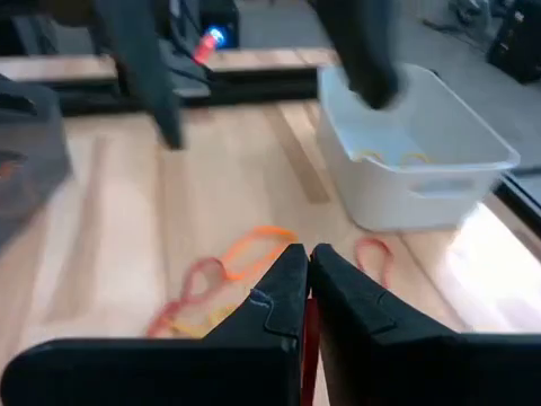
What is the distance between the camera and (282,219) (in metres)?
0.350

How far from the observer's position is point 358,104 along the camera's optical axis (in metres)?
0.452

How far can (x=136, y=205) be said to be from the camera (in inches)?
13.82

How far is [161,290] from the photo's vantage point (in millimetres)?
286

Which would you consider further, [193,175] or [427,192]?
[193,175]

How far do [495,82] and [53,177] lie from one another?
10.286 ft

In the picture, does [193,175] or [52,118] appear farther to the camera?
[193,175]

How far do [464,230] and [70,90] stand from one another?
0.497 meters

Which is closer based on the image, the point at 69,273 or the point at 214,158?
the point at 69,273

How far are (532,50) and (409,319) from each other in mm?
3361

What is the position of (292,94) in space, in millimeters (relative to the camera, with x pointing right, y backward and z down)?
(31, -516, -154)

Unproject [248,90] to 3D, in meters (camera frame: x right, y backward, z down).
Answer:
(-0.030, -0.499, -0.153)

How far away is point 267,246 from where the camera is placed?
12.76 inches

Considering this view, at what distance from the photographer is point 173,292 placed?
0.936ft

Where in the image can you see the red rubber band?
(307, 327)

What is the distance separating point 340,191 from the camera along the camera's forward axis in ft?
1.222

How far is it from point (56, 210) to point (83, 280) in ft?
0.299

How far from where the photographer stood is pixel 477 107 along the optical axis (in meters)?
2.388
